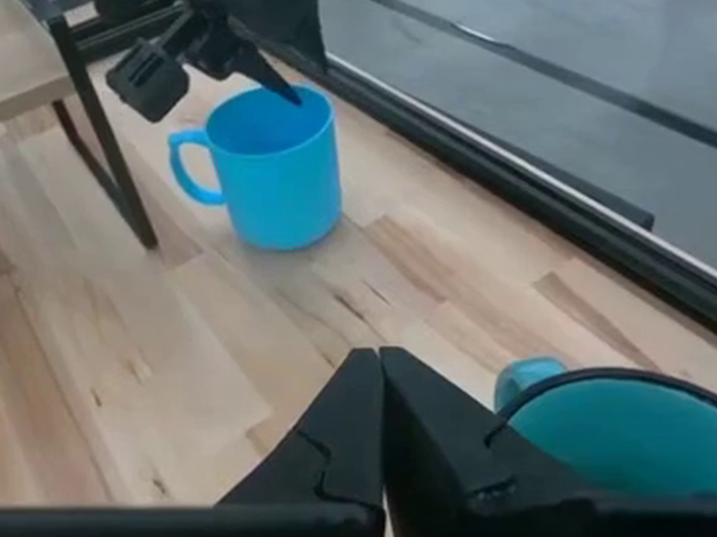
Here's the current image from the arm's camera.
Along the approach vector, what's the offset from the TCP to the blue mug at (266, 138)? Use cm.

36.4

L/R offset to the blue mug at (266, 138) from the tips? Use cm.

left: 4.3

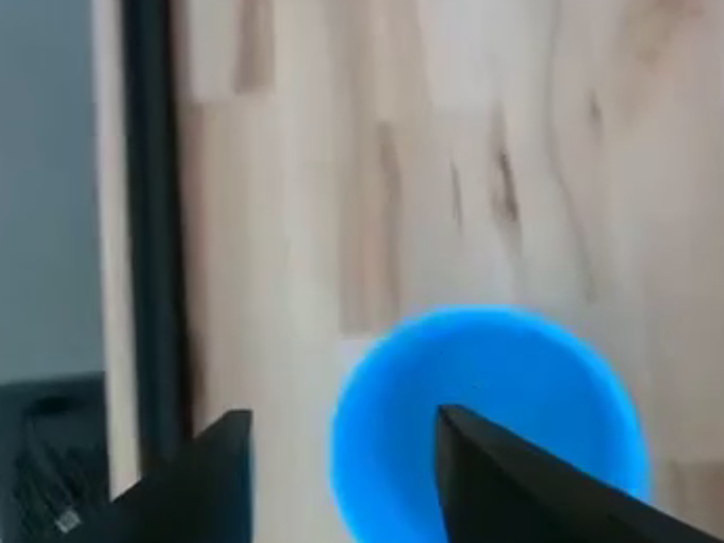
Along the approach vector, what's the offset from the TCP to the blue mug? Use cm.

9.6

L/R offset to the blue mug from the tips? Use cm.

right: 5.5

